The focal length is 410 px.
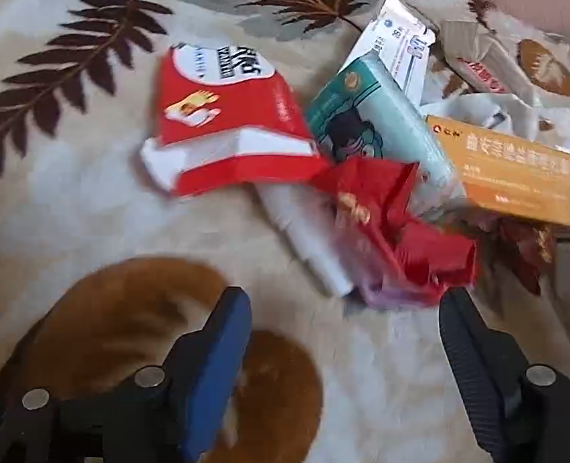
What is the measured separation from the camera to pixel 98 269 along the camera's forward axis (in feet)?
0.482

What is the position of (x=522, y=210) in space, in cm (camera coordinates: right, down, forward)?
(12.3, -0.9, 19.0)

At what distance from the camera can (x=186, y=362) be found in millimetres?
85

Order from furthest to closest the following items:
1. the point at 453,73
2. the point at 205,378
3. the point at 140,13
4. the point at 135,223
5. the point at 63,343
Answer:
the point at 453,73 > the point at 140,13 > the point at 135,223 > the point at 63,343 > the point at 205,378

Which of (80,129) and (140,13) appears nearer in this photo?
(80,129)

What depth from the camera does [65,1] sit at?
0.625ft

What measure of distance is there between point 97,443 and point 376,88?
0.168 metres

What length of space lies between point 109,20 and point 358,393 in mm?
234

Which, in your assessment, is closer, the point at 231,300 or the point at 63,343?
the point at 231,300

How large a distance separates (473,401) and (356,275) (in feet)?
0.312

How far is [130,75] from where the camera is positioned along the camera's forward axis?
193 mm

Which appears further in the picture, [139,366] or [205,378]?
[139,366]

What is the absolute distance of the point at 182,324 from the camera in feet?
0.496

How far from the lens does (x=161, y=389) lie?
7.6cm

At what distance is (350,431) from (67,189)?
152 mm

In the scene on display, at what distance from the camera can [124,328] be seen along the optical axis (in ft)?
0.463

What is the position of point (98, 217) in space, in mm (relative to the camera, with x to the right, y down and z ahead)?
(-77, -4, 157)

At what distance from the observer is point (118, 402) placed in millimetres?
72

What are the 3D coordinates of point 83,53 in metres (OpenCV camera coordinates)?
(-0.111, -0.089, 0.186)

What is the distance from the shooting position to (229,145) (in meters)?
0.161

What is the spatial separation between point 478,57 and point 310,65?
0.148 meters

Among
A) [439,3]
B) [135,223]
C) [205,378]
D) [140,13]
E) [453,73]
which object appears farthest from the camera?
[439,3]

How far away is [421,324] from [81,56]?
22.1cm
